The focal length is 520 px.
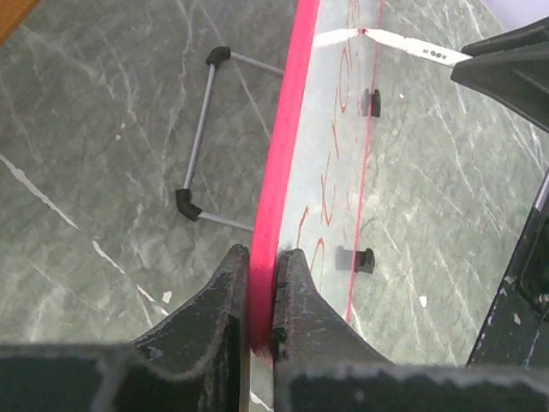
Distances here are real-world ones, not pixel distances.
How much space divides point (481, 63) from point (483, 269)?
11.60 inches

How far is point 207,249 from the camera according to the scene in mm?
391

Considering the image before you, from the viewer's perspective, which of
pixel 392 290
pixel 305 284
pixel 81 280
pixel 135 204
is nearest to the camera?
pixel 305 284

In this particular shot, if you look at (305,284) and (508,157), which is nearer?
(305,284)

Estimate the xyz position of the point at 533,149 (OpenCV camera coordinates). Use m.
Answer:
(0.330, -0.071, 0.644)

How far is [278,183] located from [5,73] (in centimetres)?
30.6

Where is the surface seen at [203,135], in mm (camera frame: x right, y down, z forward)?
(-56, -57, 417)

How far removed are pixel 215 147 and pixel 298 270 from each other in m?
0.311

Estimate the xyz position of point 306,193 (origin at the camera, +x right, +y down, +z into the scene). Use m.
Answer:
(0.010, -0.004, 0.156)

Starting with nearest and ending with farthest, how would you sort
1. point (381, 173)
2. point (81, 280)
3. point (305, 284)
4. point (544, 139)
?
1. point (305, 284)
2. point (81, 280)
3. point (381, 173)
4. point (544, 139)

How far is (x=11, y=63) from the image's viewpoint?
359mm

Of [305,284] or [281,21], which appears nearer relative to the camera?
[305,284]

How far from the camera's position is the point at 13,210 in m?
0.335

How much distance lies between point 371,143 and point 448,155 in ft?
0.354

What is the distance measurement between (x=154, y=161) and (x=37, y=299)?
126mm

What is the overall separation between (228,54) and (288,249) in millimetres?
341

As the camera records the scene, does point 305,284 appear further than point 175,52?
No

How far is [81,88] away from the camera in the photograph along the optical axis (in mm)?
378

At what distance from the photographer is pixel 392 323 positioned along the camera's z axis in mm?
456

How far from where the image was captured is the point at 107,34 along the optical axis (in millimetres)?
401

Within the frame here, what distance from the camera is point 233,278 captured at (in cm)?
11.5

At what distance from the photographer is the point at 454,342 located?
48.6 cm

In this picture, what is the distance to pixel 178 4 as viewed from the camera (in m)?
0.441
